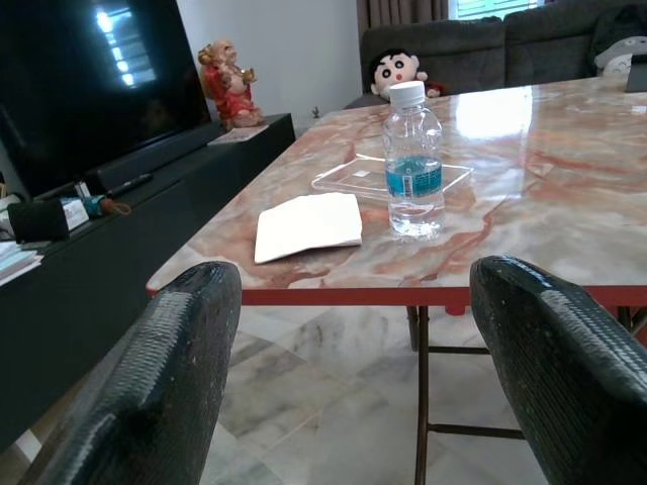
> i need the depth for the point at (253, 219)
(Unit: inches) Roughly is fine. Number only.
20
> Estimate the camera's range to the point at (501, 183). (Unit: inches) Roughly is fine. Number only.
19
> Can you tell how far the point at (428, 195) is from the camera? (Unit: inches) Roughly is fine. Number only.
15
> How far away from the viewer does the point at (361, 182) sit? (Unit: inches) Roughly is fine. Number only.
22
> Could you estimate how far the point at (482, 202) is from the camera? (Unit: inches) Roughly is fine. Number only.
18
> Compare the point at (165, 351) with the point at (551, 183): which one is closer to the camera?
point at (165, 351)
